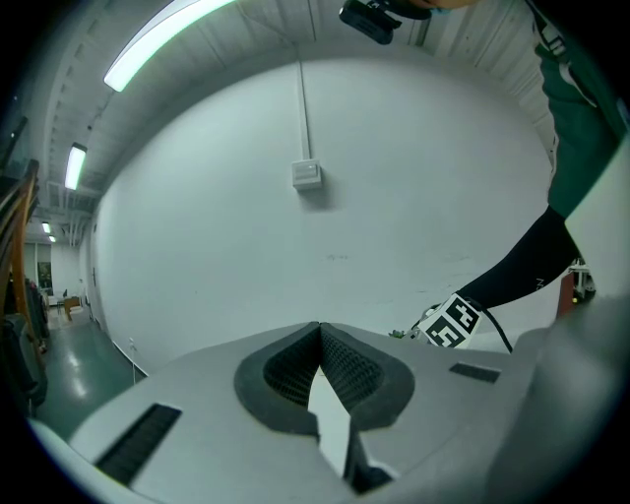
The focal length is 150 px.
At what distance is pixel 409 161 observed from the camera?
417 mm

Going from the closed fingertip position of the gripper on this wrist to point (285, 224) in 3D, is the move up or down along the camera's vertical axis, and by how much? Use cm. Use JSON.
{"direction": "up", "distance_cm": 13.6}

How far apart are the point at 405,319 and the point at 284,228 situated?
481 millimetres

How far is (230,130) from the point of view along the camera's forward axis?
514 millimetres

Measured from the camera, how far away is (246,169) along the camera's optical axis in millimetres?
492

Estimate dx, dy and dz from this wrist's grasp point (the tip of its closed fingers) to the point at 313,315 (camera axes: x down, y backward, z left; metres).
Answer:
(0.151, -0.337, 0.019)

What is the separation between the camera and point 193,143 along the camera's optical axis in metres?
0.55

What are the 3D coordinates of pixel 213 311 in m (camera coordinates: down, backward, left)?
(0.243, -0.501, 0.414)

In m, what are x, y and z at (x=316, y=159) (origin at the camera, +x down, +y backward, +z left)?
(-0.277, -0.414, 0.002)

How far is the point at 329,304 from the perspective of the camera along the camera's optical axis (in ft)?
1.45

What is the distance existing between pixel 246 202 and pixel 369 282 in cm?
49.0

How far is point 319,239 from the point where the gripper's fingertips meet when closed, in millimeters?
352

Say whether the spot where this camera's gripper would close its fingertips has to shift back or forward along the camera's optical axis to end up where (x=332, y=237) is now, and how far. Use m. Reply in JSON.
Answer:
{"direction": "forward", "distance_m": 0.336}

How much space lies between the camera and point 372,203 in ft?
1.42

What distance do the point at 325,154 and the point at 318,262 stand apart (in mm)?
365

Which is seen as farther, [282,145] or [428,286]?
[282,145]

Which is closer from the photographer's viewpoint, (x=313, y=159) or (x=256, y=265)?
(x=313, y=159)

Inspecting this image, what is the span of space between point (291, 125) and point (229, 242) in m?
0.51

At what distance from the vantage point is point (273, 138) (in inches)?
18.97

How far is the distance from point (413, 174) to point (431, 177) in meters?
0.07

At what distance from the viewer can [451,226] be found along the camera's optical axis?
39.4 cm

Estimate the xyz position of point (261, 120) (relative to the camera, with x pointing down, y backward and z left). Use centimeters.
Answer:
(-55.5, -49.3, 23.7)

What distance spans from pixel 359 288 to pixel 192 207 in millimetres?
744

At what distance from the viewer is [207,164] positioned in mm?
523

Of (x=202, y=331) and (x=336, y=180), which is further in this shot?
(x=202, y=331)
